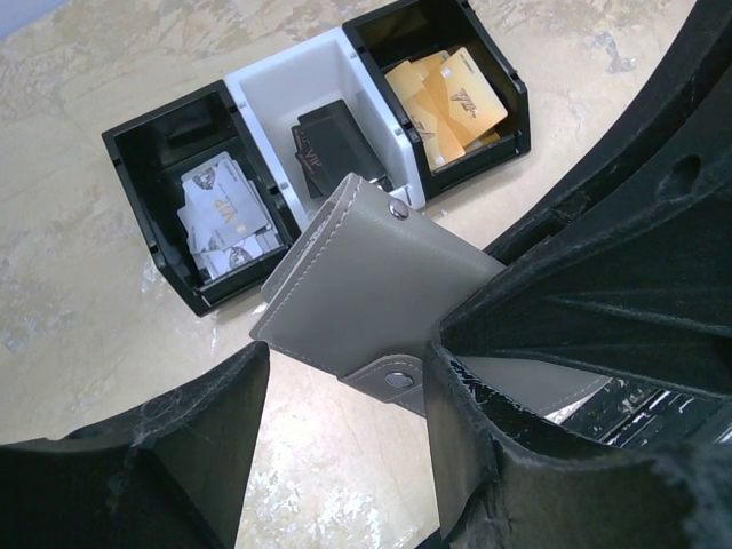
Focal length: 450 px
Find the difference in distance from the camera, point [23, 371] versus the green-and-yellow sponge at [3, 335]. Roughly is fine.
No green-and-yellow sponge in this image.
Say the depth of the card holder at [366, 287]. Roughly is fine.
Approx. 13 cm.
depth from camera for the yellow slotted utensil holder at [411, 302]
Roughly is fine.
Not in frame.
